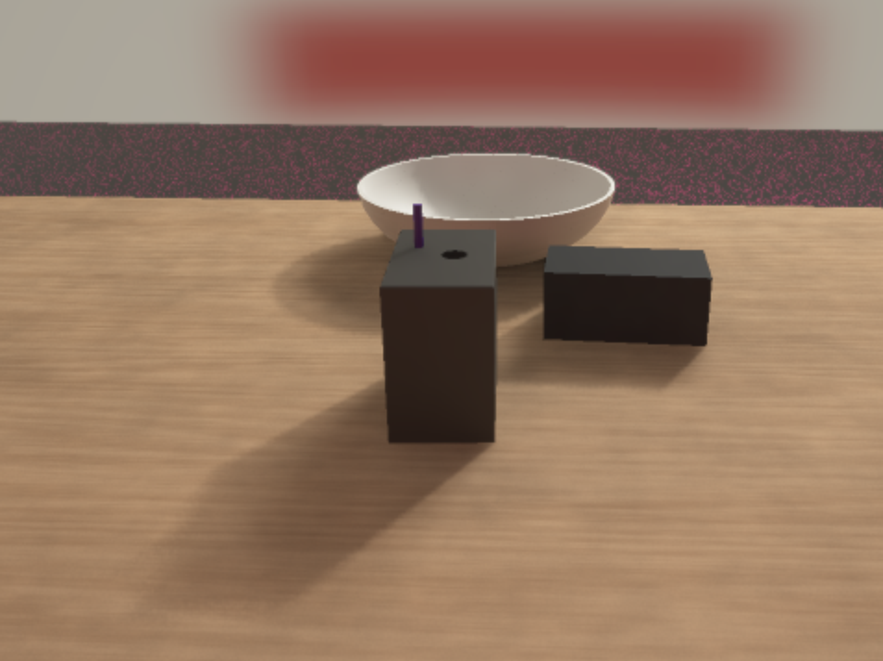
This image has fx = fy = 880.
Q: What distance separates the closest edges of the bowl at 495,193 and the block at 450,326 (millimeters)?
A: 96 mm.
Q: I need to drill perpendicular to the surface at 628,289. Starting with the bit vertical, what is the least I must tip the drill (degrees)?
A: 90 deg.
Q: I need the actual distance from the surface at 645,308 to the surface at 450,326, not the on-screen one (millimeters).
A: 147 mm.
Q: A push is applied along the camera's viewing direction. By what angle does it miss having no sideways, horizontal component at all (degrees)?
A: 66 deg.
